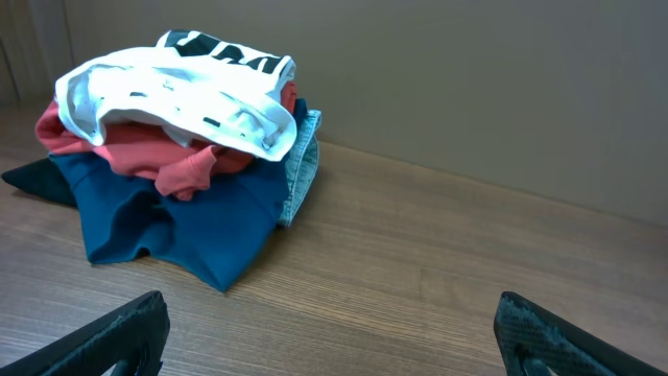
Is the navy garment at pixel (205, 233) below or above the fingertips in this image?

Above

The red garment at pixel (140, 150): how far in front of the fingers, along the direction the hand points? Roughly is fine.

20 centimeters

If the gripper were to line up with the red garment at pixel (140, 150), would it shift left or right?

Left

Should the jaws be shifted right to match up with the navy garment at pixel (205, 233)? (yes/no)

No

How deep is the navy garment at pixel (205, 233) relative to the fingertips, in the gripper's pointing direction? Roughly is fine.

18 centimeters

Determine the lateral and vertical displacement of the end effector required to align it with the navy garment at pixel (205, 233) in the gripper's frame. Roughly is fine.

Left 12 centimeters, then down 10 centimeters

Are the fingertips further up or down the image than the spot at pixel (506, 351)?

Up

